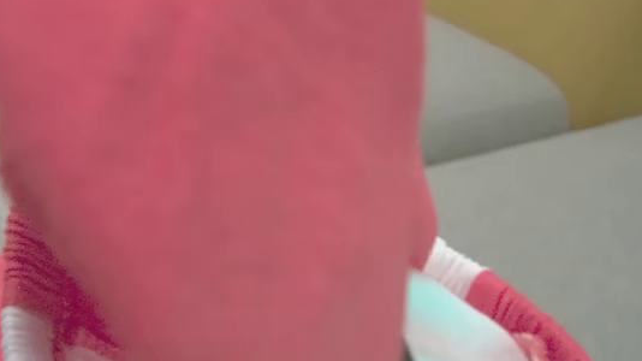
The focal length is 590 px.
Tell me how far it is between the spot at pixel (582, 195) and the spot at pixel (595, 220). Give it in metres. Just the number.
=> 0.033
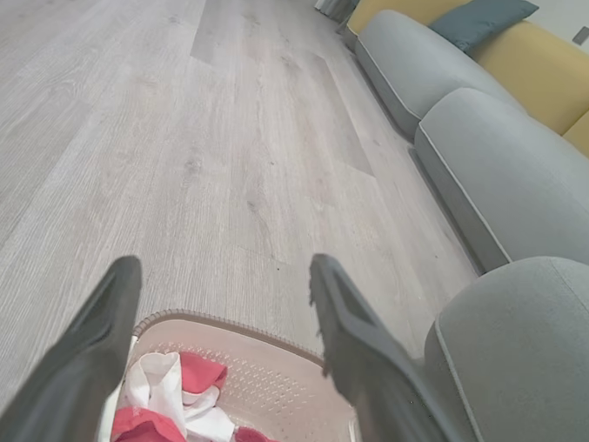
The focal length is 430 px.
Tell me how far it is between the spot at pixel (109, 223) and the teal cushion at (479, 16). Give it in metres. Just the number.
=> 2.715
